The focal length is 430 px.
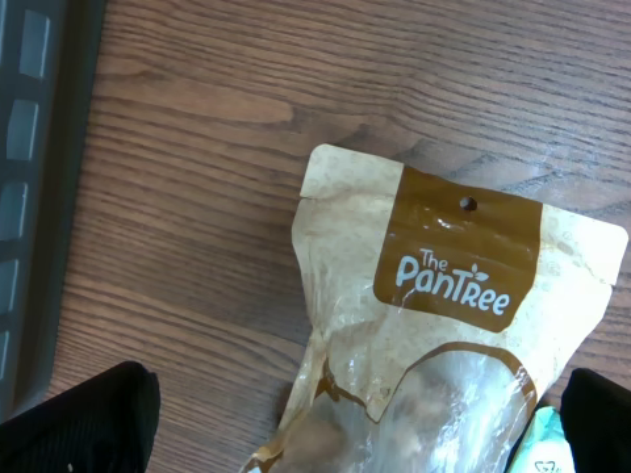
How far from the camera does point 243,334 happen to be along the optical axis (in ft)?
0.790

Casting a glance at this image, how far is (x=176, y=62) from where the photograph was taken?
23.0 centimetres

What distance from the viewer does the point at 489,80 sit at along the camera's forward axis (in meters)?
0.195

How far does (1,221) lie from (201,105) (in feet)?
0.339

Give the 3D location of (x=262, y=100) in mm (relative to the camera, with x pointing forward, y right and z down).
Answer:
(222, -27, -69)

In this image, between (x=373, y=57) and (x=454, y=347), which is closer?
(x=454, y=347)

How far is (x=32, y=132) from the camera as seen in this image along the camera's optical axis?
0.200m

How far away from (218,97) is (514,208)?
158 millimetres

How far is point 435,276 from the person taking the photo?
0.580 feet

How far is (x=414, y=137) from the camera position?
0.675ft

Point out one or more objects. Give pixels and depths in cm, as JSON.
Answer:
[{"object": "brown pouch", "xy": [459, 302], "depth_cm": 17.8}]

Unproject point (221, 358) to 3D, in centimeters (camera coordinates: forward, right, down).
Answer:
(24.6, -5.2, 6.9)

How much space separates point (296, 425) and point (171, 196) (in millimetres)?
137

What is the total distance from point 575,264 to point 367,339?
102mm

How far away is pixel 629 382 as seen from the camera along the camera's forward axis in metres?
0.195

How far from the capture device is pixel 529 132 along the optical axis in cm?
19.3

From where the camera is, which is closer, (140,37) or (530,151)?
(530,151)

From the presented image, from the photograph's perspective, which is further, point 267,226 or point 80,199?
point 80,199
